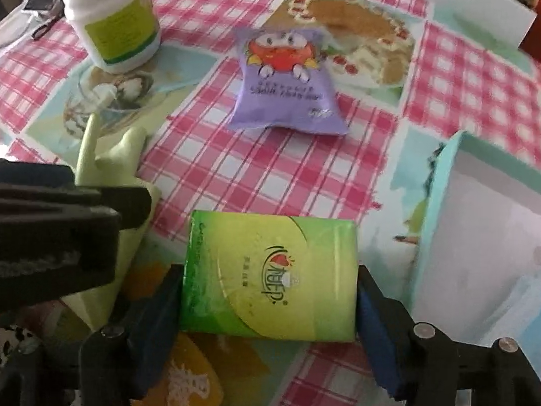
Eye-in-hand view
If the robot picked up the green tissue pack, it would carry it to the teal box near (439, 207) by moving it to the right in the frame.
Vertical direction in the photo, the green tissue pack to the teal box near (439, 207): up.
